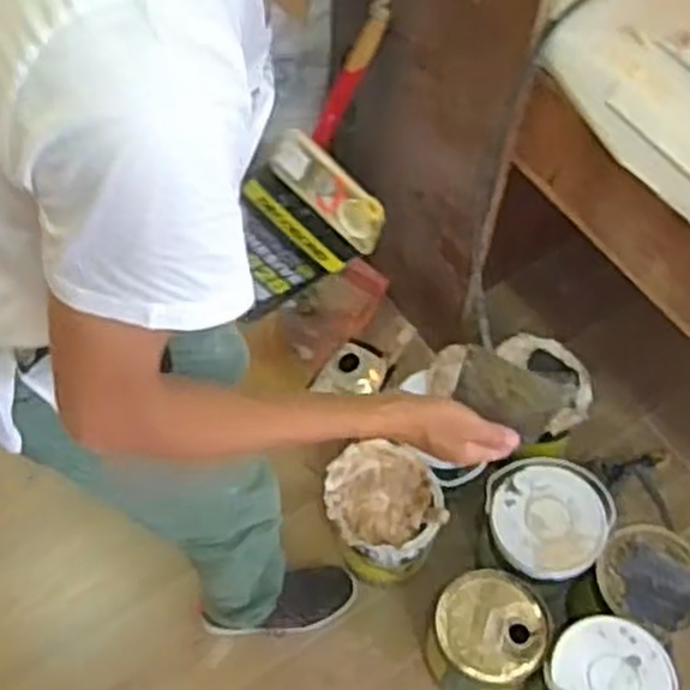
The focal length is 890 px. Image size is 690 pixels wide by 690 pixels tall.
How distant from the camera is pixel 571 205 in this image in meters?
1.208

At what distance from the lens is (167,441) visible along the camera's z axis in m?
0.662

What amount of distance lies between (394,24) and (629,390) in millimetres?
886

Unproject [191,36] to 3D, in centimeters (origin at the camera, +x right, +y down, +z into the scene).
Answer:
(-8.5, -16.8, 48.3)

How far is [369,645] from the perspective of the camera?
1493 mm

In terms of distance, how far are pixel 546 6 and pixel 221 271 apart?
684 mm

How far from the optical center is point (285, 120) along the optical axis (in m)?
1.635

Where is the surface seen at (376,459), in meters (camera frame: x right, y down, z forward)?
(0.047, 0.183, 1.442)

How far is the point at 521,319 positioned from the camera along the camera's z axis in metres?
1.882

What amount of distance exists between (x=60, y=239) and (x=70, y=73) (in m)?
0.109

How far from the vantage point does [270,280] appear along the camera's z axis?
1171 mm

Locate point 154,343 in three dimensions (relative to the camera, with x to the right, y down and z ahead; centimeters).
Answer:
(-13.7, -0.1, 62.7)

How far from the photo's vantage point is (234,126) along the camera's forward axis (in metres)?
0.521

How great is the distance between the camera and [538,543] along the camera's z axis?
4.521 feet

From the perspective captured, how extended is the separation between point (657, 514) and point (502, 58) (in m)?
0.899

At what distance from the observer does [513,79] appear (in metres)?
1.166
